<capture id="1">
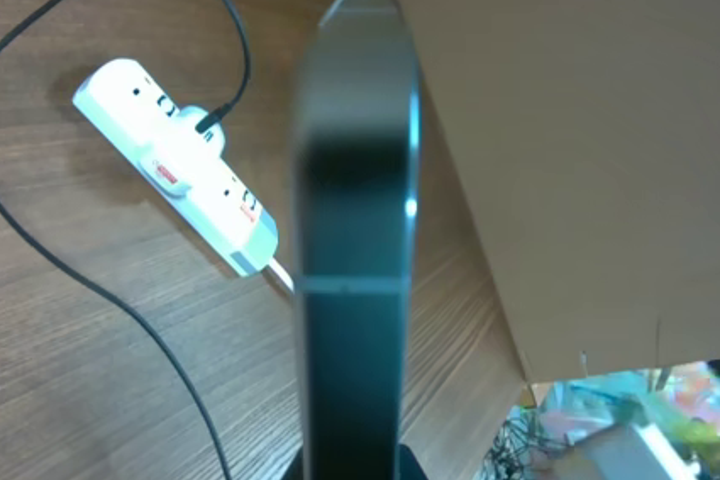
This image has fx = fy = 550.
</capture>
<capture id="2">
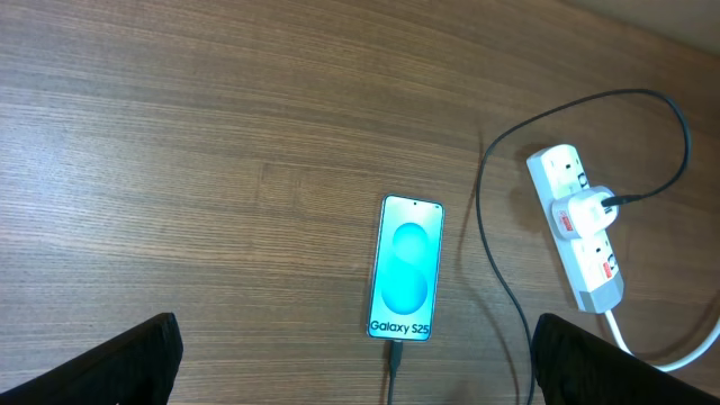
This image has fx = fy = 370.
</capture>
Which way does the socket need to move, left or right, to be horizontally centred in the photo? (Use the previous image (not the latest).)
right
